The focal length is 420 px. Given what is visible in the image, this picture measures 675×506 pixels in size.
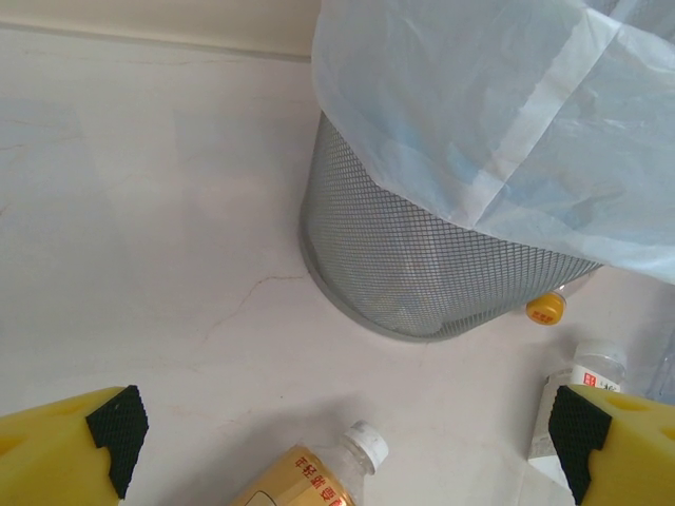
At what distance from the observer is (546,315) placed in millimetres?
365

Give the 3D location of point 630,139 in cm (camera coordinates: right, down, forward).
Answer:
(8.3, -3.2, 11.7)

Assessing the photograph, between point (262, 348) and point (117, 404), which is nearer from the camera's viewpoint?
point (117, 404)

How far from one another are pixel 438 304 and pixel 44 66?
0.44 metres

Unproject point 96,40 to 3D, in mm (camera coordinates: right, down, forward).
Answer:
(-259, -227, 440)

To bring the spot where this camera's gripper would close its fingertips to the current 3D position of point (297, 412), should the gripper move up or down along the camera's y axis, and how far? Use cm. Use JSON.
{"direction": "down", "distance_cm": 8.4}

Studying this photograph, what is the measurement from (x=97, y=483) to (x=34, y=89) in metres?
0.44

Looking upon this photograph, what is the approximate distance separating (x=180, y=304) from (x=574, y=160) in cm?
28.8

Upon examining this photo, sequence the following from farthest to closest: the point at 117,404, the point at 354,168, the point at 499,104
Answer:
1. the point at 354,168
2. the point at 499,104
3. the point at 117,404

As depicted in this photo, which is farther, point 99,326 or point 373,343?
point 373,343

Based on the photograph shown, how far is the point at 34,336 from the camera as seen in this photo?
0.29 meters

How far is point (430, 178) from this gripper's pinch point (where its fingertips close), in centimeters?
9.5

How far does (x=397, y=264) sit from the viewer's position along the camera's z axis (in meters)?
0.27

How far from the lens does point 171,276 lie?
0.33 m

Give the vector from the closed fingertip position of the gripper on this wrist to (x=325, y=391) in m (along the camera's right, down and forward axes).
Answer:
(-0.011, 0.073, 0.226)

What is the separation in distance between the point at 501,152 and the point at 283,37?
1.496 feet

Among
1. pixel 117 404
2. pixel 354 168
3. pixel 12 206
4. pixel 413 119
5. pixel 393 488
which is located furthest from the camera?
pixel 12 206

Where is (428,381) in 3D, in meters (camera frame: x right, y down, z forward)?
(0.076, 0.107, 0.345)

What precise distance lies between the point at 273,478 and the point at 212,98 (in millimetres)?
370

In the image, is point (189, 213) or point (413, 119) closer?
point (413, 119)

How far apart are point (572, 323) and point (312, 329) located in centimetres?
26.5

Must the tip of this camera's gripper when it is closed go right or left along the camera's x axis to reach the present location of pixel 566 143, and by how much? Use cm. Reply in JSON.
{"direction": "right", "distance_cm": 6.7}

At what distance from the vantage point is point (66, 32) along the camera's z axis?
0.44 m

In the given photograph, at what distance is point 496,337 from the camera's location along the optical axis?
38.2 cm

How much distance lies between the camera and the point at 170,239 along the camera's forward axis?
1.149 ft

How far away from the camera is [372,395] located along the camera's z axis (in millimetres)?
328

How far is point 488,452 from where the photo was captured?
0.33 m
